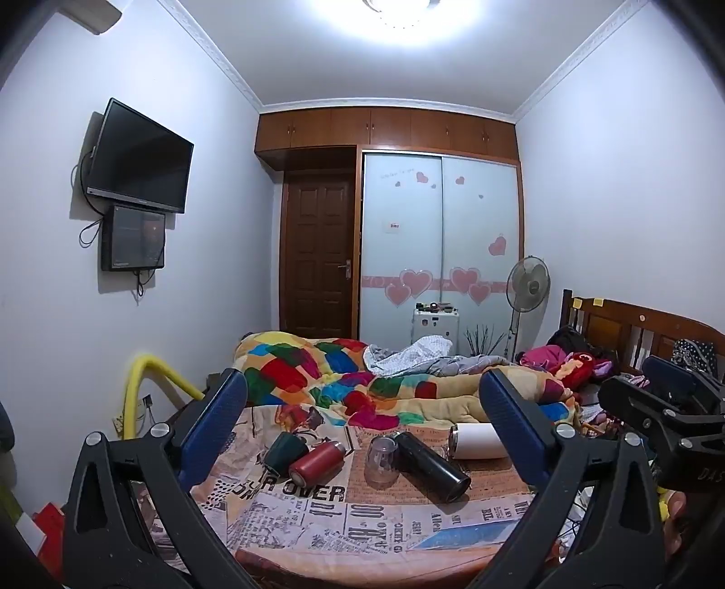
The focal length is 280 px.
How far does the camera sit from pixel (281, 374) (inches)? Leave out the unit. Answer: 37.8
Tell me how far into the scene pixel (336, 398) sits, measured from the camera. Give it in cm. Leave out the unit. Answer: 101.1
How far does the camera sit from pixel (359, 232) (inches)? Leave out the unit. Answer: 94.6
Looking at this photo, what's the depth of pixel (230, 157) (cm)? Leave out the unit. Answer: 194.0
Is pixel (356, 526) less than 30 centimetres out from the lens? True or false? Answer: False
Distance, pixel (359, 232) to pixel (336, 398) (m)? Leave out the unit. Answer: 1.674
